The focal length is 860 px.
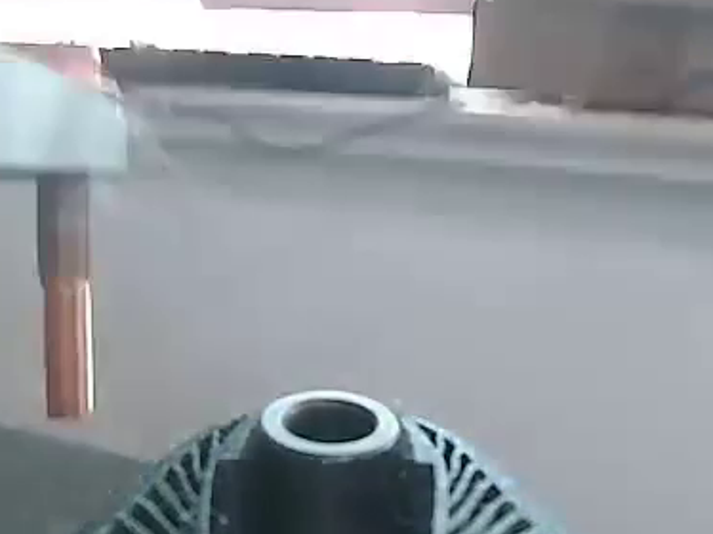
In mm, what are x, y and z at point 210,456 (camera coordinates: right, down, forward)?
(-19, 25, 114)

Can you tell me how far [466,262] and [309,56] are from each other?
0.482ft

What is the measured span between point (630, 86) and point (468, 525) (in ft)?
0.907

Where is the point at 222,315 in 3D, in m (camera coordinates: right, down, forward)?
(-0.085, 0.031, 0.550)

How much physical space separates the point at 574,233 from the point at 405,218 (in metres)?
0.095

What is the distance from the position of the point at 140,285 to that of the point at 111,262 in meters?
0.026

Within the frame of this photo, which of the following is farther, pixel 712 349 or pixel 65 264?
pixel 712 349

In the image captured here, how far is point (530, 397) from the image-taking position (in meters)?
0.470

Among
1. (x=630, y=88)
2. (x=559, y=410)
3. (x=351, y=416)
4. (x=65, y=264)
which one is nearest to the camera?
(x=351, y=416)

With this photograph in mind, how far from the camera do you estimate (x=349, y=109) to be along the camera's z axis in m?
0.367

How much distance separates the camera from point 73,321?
18.7cm

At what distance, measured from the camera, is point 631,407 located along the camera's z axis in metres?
0.446

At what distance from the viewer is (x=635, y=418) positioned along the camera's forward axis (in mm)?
447

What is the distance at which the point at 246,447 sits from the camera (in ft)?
0.385

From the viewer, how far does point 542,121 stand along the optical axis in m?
0.339

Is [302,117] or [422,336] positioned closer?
[302,117]

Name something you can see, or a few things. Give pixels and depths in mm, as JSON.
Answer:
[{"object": "held bolt", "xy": [65, 325], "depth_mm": 187}]

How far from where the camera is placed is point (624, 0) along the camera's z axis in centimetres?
33.0
